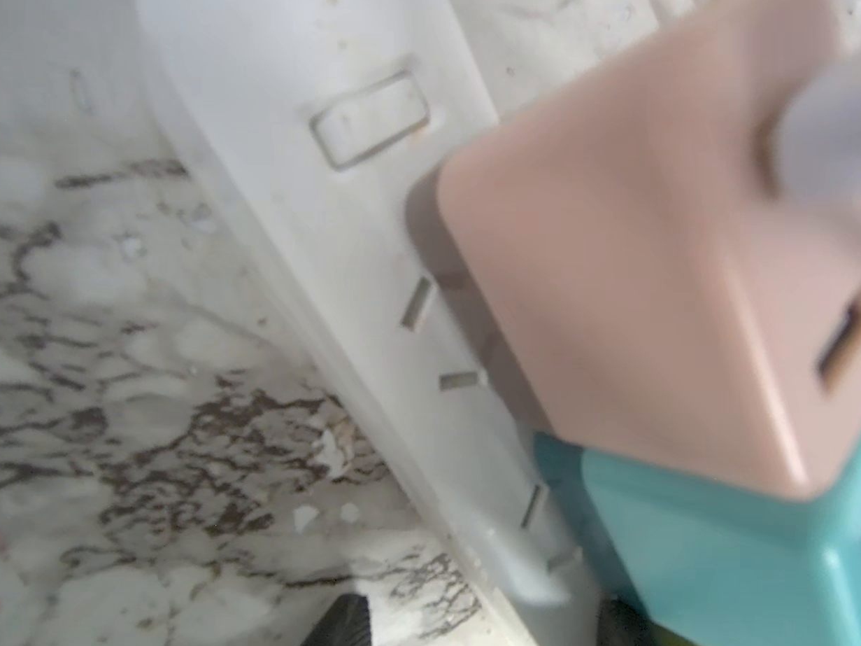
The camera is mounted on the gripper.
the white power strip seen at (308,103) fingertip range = 0.094 m.
